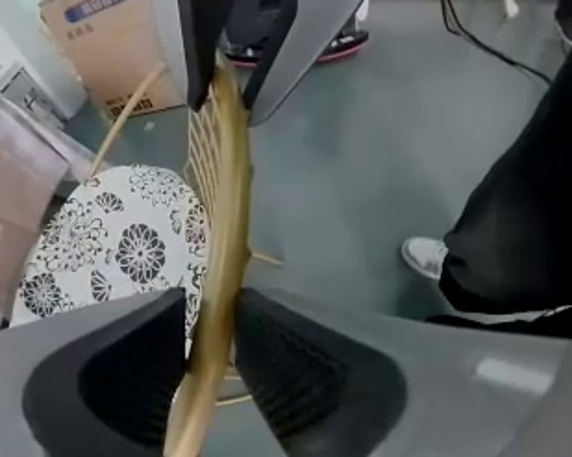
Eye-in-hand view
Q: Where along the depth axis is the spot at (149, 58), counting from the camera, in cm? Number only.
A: 94.6
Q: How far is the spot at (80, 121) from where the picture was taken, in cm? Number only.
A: 129.3
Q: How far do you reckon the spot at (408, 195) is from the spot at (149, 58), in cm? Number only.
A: 115.3
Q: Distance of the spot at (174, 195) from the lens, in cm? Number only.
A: 40.0
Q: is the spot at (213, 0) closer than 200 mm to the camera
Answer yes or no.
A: yes
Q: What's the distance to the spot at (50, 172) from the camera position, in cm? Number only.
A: 55.2
